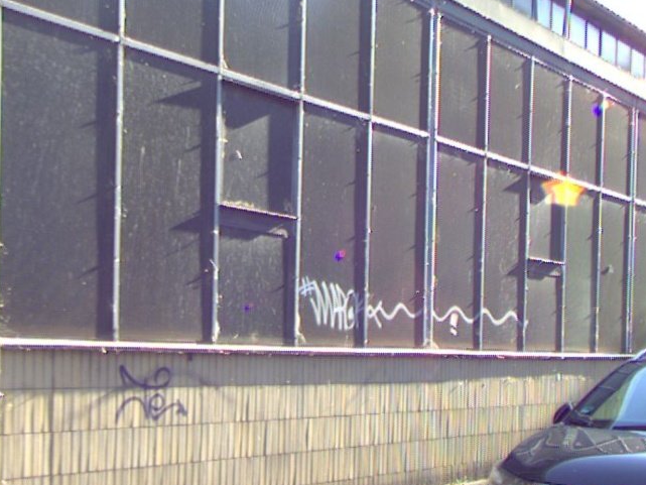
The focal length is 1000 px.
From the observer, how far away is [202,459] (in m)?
6.90

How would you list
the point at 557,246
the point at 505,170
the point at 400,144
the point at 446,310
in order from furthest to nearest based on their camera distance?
1. the point at 557,246
2. the point at 505,170
3. the point at 446,310
4. the point at 400,144

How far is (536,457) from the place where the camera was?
544cm

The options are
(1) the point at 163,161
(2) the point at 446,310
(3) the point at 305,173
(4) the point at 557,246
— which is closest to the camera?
(1) the point at 163,161

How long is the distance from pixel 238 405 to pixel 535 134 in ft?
18.3

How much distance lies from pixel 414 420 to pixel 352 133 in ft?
8.27

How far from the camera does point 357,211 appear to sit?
8668mm

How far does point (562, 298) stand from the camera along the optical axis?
39.5ft

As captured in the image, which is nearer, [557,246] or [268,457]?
[268,457]

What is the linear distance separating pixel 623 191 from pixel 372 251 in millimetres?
5596

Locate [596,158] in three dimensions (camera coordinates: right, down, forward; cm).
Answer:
(314, -91, 1279)

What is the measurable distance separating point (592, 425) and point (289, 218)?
288 cm

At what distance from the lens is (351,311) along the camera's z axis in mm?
8581

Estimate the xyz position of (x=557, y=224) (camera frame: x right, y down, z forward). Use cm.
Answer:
(255, -16, 1192)

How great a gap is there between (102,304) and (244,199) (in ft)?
5.38

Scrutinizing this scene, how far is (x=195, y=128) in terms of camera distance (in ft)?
23.2

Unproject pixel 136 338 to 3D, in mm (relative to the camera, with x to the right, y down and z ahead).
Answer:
(-1240, 605, 6560)

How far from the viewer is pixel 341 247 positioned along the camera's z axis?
8528 millimetres

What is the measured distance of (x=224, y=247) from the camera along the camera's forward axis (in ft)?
23.7

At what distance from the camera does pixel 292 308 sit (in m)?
8.05

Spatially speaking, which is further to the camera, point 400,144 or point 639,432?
point 400,144

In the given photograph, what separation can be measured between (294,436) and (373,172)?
241cm

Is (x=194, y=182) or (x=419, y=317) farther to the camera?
(x=419, y=317)
